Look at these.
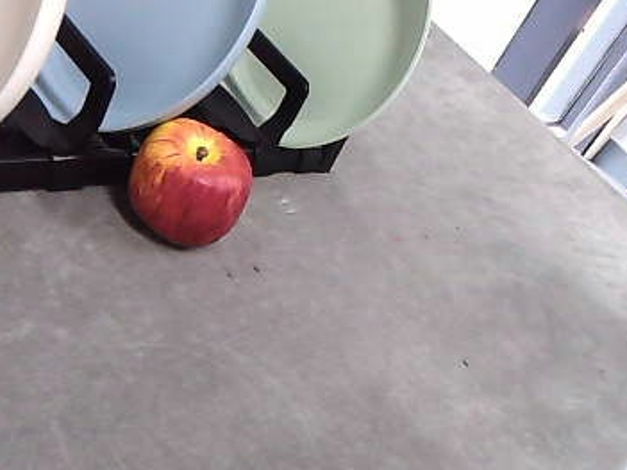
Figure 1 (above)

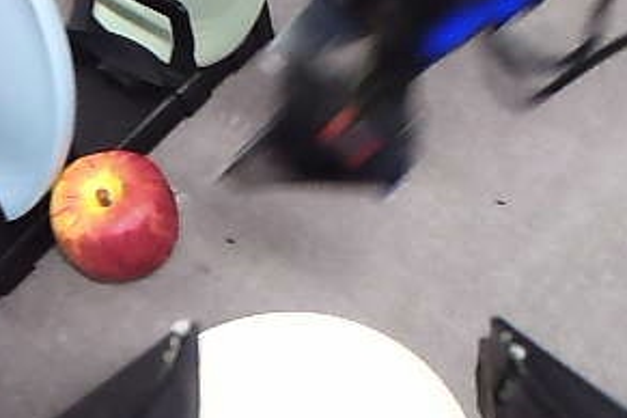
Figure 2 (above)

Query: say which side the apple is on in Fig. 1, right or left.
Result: Left.
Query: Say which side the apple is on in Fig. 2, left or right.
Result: Left.
